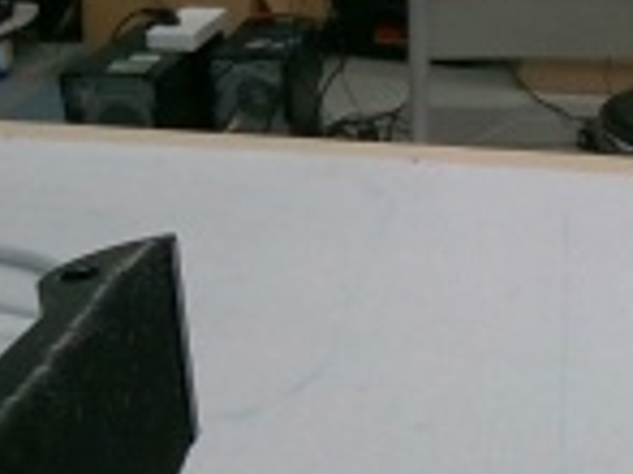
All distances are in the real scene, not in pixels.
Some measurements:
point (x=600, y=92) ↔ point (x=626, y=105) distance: 151 cm
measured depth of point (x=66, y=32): 335 cm
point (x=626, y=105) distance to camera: 121 cm
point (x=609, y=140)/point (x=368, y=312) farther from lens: point (x=609, y=140)
